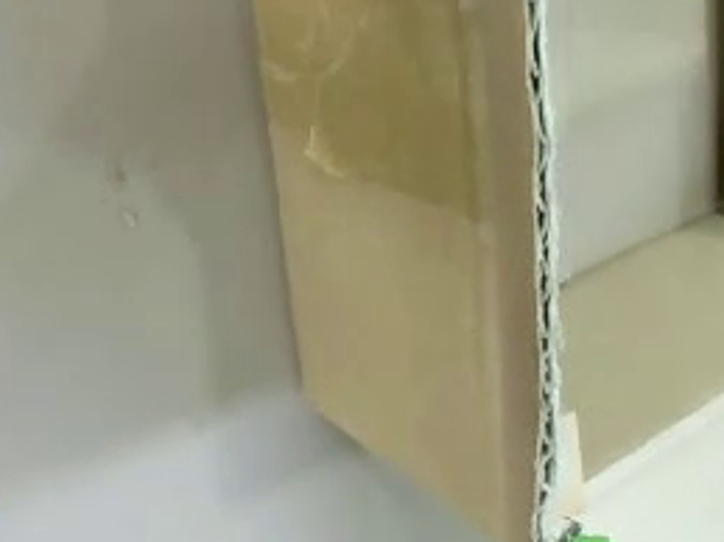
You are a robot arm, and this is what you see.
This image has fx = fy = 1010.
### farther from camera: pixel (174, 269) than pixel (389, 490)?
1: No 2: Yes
1: No

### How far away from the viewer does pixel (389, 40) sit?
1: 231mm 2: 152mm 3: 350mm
1: 231mm

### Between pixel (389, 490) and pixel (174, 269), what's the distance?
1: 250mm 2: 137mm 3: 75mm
2: 137mm

